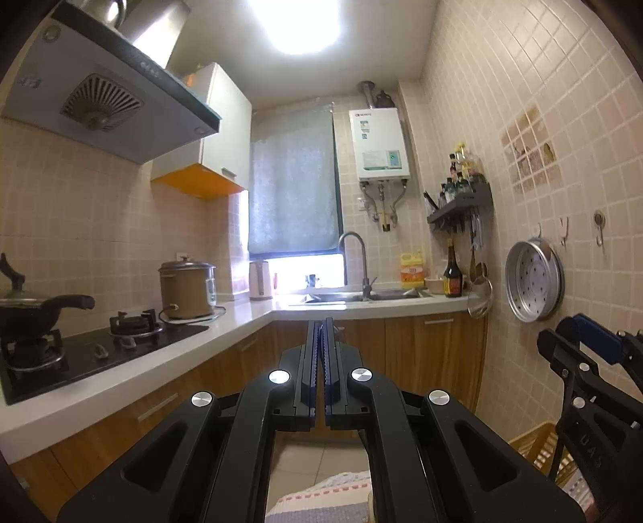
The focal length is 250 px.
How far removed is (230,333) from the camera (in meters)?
0.76

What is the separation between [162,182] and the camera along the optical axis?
42.42 inches

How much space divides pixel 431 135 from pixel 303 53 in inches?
39.74

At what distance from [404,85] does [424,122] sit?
0.36 m

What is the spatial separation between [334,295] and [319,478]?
3.501ft

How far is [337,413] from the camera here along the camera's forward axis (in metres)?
0.07

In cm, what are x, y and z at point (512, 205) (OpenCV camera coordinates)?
(71.2, -22.7, 70.3)

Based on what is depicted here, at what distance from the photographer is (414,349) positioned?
1028mm

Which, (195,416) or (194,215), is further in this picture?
(194,215)

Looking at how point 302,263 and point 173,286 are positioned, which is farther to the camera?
point 302,263

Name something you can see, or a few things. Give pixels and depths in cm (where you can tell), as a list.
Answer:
- brown rice cooker (187,288): 92.6 cm
- L-shaped counter (241,318)
- black pan (36,310)
- steamer tray (535,280): 60.0 cm
- sink (362,296)

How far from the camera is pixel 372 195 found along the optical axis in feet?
5.17

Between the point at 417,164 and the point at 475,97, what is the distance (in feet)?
2.29

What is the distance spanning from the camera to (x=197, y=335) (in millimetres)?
690

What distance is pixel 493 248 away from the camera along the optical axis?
90.2cm

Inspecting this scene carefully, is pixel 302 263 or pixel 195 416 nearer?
pixel 195 416

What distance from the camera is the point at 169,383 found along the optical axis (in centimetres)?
45.7

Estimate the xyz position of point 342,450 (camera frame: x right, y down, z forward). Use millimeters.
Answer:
(111, 1006, 1077)
